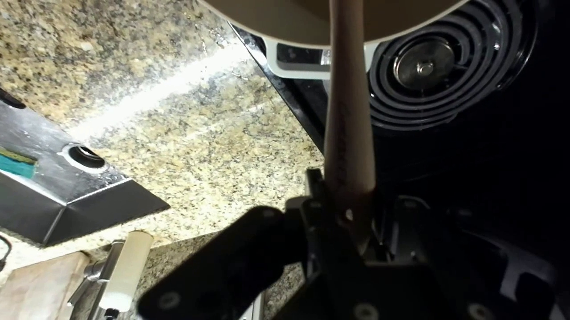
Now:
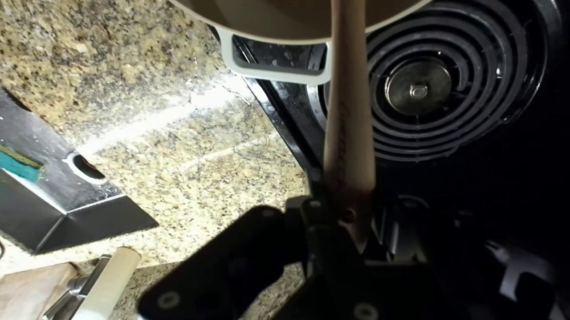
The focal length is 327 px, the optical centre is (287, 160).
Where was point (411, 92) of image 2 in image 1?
[419, 70]
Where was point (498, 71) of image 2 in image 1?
[495, 46]
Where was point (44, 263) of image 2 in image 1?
[54, 255]
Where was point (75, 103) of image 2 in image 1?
[82, 100]
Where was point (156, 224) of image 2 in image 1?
[168, 206]
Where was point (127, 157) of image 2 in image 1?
[137, 147]
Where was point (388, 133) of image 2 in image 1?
[396, 107]
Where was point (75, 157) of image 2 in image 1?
[70, 149]
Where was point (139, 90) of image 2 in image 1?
[148, 82]
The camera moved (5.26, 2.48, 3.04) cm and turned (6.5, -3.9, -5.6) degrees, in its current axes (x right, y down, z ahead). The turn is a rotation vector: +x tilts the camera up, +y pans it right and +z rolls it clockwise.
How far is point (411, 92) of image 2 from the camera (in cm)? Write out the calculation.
Match in image 1: (419, 70)
Lens distortion: small
Without the rotation = (419, 70) rotated by (-6.5, 3.9, 5.6) degrees = (449, 121)
Disparity in x = 449 - 411 = 38 px
Pixels from centre = 449 - 287 = 162 px
Depth = (focal length * move right - pixels from centre * move ahead) / disparity = (327 * 5.26 - 162 * 3.04) / 38 = (1720.02 - 492.48) / 38 = 1227.54 / 38 = 32.3 cm
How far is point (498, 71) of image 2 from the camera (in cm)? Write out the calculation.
Match in image 1: (495, 46)
Lens distortion: small
Without the rotation = (495, 46) rotated by (-6.5, 3.9, 5.6) degrees = (530, 104)
Disparity in y = 104 - 71 = 33 px
Pixels from centre = 104 - 160 = -56 px
Depth = (focal length * move down - pixels from centre * move ahead) / disparity = (327 * 2.48 - (-56) * 3.04) / 33 = (810.96 - (-170.24)) / 33 = 981.2 / 33 = 29.7 cm
